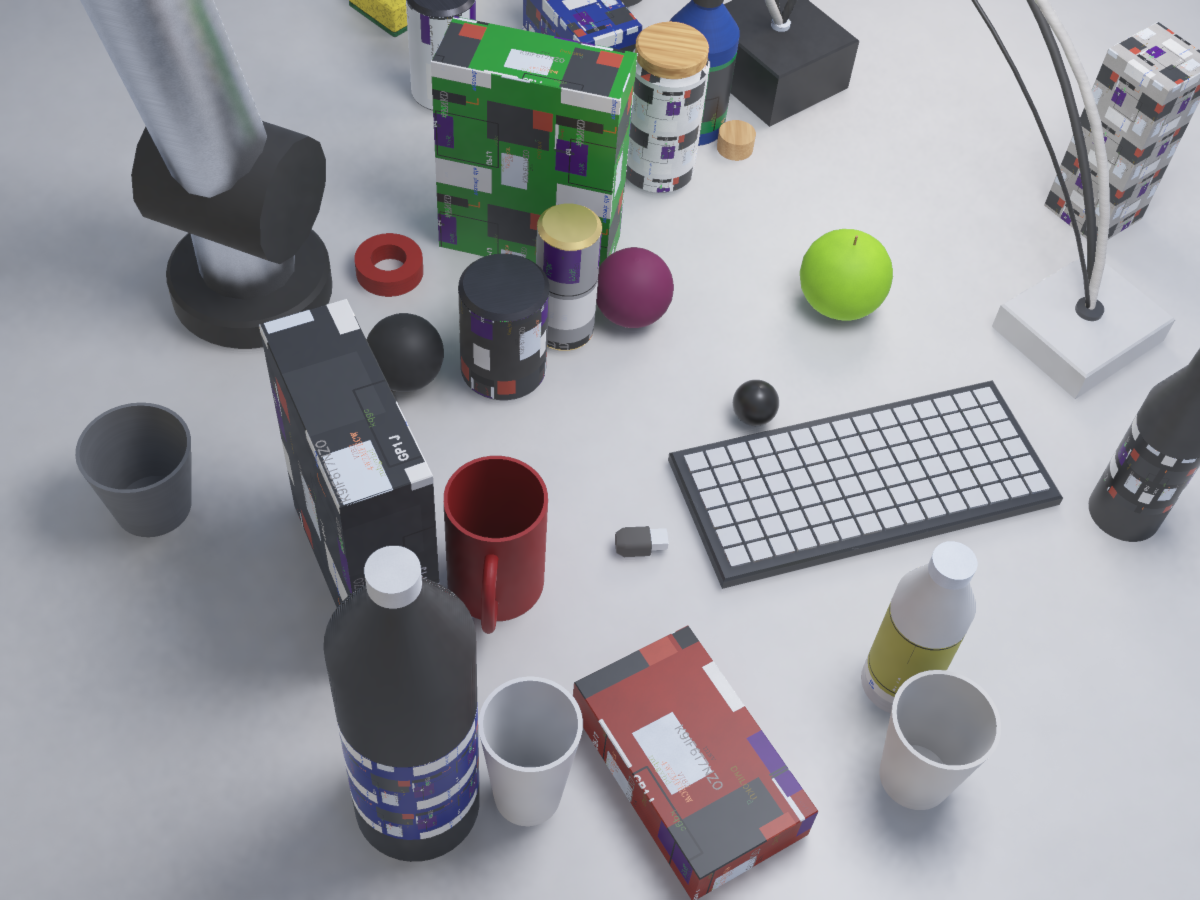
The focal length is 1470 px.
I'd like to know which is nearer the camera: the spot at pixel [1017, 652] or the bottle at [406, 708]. the bottle at [406, 708]
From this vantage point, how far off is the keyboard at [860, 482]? 121.0 cm
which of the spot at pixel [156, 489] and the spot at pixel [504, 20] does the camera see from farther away the spot at pixel [504, 20]
